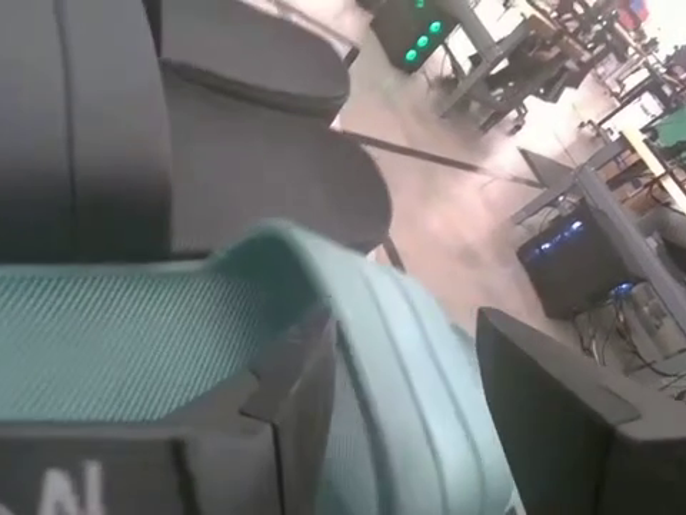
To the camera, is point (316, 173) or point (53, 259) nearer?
point (53, 259)

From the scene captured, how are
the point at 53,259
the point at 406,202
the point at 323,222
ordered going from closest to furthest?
the point at 53,259, the point at 323,222, the point at 406,202

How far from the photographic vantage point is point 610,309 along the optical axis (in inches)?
110.42

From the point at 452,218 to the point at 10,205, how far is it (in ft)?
8.274

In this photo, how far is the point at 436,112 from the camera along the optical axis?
3193mm

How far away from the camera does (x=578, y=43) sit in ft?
10.090

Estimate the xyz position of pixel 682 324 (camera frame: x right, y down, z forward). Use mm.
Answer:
(1810, 354, 2416)

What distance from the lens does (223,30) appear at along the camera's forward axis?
225 millimetres

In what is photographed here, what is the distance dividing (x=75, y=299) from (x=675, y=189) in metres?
2.890

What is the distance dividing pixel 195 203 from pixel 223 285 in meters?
0.038

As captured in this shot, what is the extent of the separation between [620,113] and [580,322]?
10.302 feet

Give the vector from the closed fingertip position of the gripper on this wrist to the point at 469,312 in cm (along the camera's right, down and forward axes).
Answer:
(57.3, 23.6, 203.4)

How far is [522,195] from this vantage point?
332.3 centimetres

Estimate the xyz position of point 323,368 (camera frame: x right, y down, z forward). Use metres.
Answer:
(-0.004, 0.021, 0.090)

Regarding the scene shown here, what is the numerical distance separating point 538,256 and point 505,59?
1.402 meters

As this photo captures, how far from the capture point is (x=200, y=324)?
134 millimetres

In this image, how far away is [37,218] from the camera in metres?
0.112

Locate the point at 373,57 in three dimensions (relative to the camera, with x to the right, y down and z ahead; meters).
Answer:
(0.206, -1.326, 3.076)

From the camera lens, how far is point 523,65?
3192 millimetres

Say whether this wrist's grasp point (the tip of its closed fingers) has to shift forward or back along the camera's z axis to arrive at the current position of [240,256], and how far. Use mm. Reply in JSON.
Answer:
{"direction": "forward", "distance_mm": 31}

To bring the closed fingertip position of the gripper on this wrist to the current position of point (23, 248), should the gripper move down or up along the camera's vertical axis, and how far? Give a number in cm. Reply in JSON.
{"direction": "up", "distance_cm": 2.0}

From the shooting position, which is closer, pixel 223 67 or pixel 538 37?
pixel 223 67

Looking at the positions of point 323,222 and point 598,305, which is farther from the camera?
point 598,305

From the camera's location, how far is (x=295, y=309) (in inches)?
5.12

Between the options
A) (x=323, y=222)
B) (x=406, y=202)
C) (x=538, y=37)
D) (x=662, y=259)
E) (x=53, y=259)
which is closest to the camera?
(x=53, y=259)

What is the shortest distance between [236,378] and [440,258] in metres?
2.239

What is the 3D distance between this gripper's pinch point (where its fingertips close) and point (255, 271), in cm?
5.1
